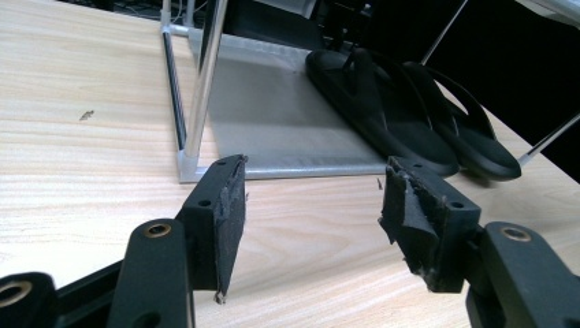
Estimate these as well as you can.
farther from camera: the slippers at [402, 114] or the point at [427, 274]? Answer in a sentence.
The slippers at [402, 114] sits farther back.
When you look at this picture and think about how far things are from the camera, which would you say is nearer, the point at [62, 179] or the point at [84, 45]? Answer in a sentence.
The point at [62, 179] is nearer the lens.
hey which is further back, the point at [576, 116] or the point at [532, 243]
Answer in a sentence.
I'd go with the point at [576, 116].
